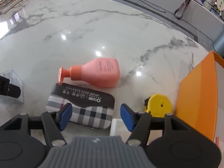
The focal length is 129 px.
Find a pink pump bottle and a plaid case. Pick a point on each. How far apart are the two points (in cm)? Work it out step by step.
Pink pump bottle: at (98, 73), depth: about 20.6 cm
Plaid case: at (81, 109), depth: about 19.2 cm
Gap across the image: about 6.2 cm
Depth gap = 20.6 - 19.2 = 1.4 cm
Distance = sqrt(gap across the image^2 + depth gap^2) = sqrt(6.2^2 + 1.4^2) = 6.4 cm
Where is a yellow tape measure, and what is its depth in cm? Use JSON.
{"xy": [158, 104], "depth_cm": 20.7}
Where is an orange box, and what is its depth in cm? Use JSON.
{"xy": [196, 97], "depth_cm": 16.0}
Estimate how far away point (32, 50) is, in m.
0.27
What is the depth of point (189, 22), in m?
1.18
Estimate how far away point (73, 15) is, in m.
0.35
